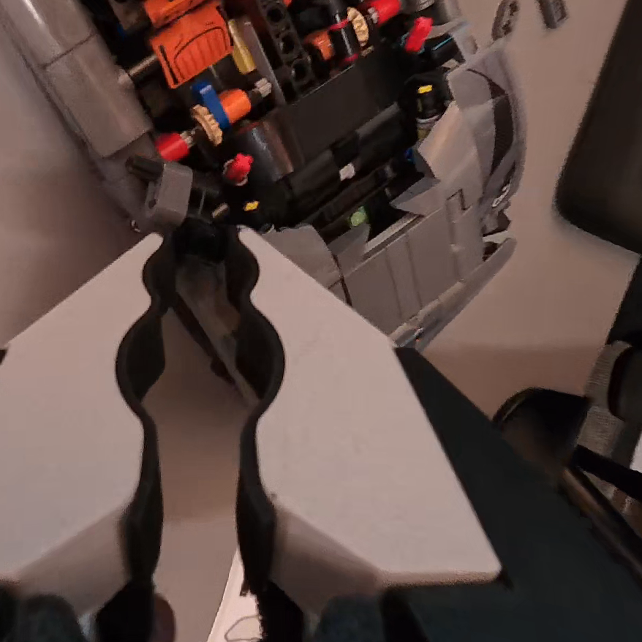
Question: How distant is the spot at <186, 365> from the spot at <388, 376>? Use cm.
Answer: 13.4

Question: Estimate how far from the lens the spot at <214, 514> is. Use cm.
Answer: 24.0

Question: Which is the more faraway one, the spot at <388, 376> or the spot at <433, 110>?
Answer: spot at <433, 110>

Question: please estimate depth for the spot at <81, 243>
Use cm.
Answer: 17.8

Question: Find the depth of the spot at <186, 365>. Use cm.
Answer: 21.3

Question: Find the depth of the spot at <347, 142>. Use cm.
Answer: 16.8

Question: How far are the spot at <372, 52> and the spot at <433, 110> from each other? Use cm.
Answer: 2.8

Question: Give me the range from the camera to the spot at <372, 52>. Use cm.
Answer: 16.5

